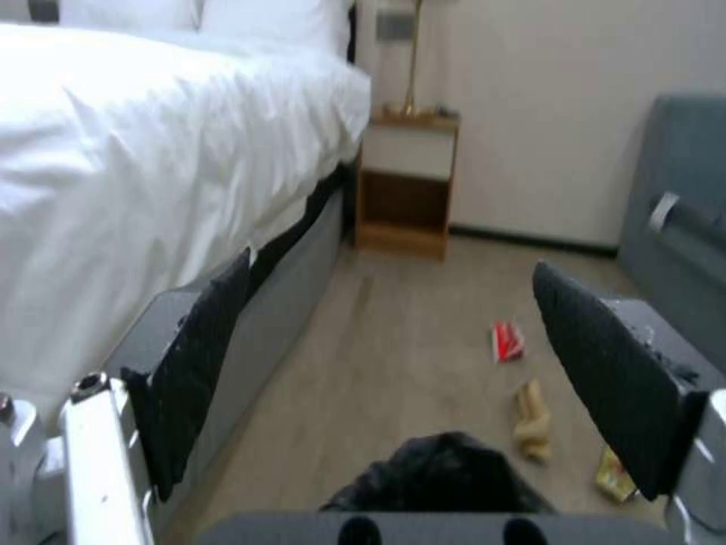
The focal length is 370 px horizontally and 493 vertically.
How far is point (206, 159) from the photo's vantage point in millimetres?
527

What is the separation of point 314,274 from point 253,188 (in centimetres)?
54.1

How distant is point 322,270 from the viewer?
4.174ft

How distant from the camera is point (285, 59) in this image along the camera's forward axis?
0.922 metres

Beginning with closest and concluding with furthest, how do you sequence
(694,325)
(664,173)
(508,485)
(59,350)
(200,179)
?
(59,350), (508,485), (200,179), (694,325), (664,173)

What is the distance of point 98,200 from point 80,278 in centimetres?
5.8

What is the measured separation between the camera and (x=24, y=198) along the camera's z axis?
0.945 ft

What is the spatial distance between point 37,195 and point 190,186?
0.653 ft

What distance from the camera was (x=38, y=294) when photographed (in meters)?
0.296

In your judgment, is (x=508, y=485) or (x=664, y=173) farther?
(x=664, y=173)

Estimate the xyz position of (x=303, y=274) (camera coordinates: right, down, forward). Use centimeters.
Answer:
(-17.4, 1.2, 108.4)

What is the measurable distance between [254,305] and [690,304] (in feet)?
4.570

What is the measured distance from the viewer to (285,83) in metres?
0.801

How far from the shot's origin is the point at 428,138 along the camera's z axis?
1468 millimetres

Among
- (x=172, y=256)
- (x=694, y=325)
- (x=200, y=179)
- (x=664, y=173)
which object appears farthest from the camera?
(x=664, y=173)

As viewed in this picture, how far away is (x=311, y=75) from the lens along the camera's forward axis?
1005 mm

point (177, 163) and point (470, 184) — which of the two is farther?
point (470, 184)

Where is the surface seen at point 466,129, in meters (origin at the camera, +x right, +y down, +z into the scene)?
(0.492, -0.500, 1.767)

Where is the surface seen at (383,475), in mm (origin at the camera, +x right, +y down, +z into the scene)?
(21, 159, 379)

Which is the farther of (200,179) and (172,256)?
(200,179)

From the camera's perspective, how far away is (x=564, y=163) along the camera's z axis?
5.656 feet

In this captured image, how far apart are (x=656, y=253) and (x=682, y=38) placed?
692 millimetres

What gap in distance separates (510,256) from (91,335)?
5.377ft
